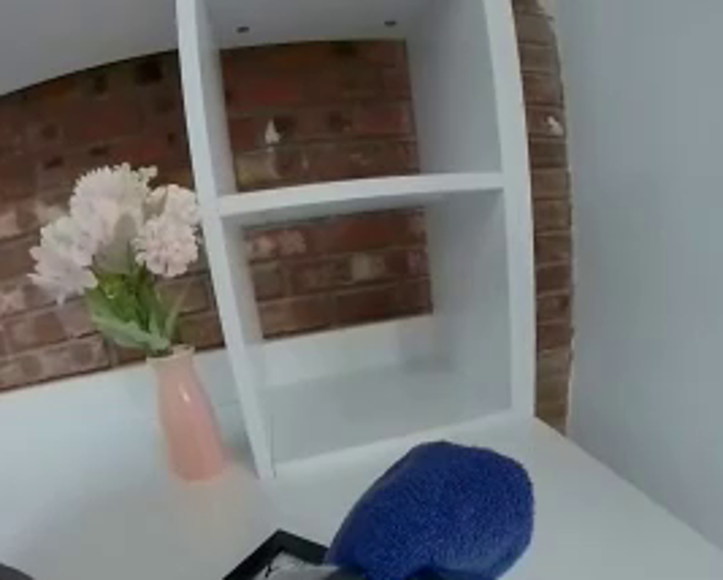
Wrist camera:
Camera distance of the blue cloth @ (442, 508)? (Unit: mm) approximately 101 millimeters
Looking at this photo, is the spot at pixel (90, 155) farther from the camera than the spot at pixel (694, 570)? yes
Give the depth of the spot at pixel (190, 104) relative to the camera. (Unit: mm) approximately 315 millimeters
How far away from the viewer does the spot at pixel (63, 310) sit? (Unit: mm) approximately 581 millimeters
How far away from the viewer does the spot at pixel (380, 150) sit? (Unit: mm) approximately 663 millimeters
